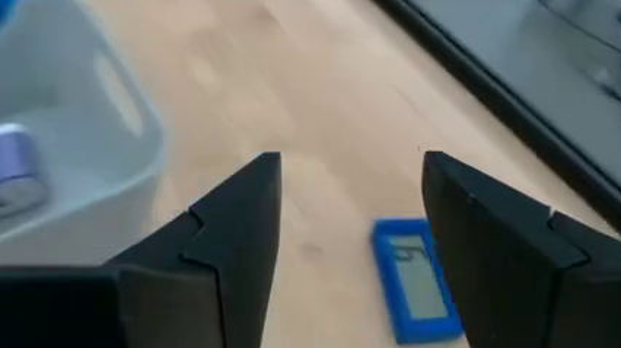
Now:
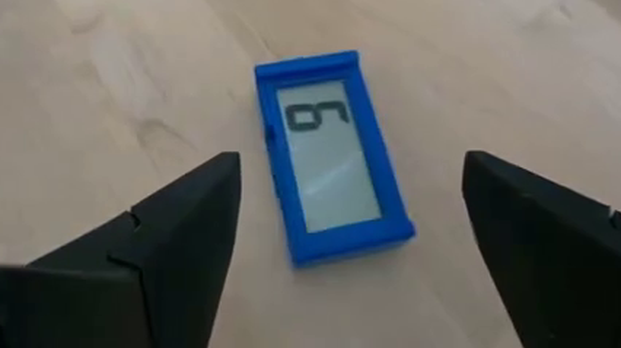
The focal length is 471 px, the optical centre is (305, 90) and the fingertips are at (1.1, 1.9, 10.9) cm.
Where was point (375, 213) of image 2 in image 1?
[444, 313]
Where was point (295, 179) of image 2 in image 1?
[402, 288]
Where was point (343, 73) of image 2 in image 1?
[420, 231]
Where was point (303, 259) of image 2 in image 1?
[405, 342]
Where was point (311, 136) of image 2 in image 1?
[407, 265]
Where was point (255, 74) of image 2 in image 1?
[374, 224]
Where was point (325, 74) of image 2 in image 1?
[411, 230]
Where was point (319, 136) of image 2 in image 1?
[411, 265]
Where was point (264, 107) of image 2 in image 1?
[379, 244]
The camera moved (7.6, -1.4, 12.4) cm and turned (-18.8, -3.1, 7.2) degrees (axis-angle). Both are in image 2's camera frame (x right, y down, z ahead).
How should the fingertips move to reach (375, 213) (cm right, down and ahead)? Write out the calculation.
Match in image 1: (444, 313)
Lens distortion: small
Corrected for the turn = (444, 313) rotated by (18.8, 3.1, -7.2) degrees = (475, 128)
Shift in x = 475 - 375 = 100 px
Pixels from centre = 475 - 305 = 170 px
Depth = (focal length · move right - pixels from centre · move ahead) / shift = (471 · 7.6 - 170 · 12.4) / 100 = (3579.6 - 2108) / 100 = 1471.6 / 100 = 14.7 cm
Right of the camera = (x - centre x) · depth / focal length = (375 - 305) · 14.7 / 471 = 2.2 cm
Down from the camera = (y - centre y) · depth / focal length = (213 - 90) · 14.7 / 471 = 3.8 cm
From the fingertips = (right, down, depth) - fingertips = (2.2, 3.8, 14.7) - (1.1, 1.9, 10.9) = (1.1, 1.9, 3.8) cm
Is that point where the fingertips would close? no
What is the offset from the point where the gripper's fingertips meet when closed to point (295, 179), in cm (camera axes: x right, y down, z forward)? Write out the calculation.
Match in image 1: (402, 288)
Lens distortion: small
Corrected for the turn = (402, 288) rotated by (18.8, 3.1, -7.2) degrees = (434, 111)
Shift in x = 434 - 295 = 139 px
Pixels from centre = 434 - 305 = 129 px
Depth = (focal length · move right - pixels from centre · move ahead) / shift = (471 · 7.6 - 129 · 12.4) / 139 = (3579.6 - 1599.6) / 139 = 1980 / 139 = 14.2 cm
Right of the camera = (x - centre x) · depth / focal length = (295 - 305) · 14.2 / 471 = -0.3 cm
Down from the camera = (y - centre y) · depth / focal length = (179 - 90) · 14.2 / 471 = 2.7 cm
From the fingertips = (right, down, depth) - fingertips = (-0.3, 2.7, 14.2) - (1.1, 1.9, 10.9) = (-1.4, 0.8, 3.3) cm
Is that point where the fingertips would close? no
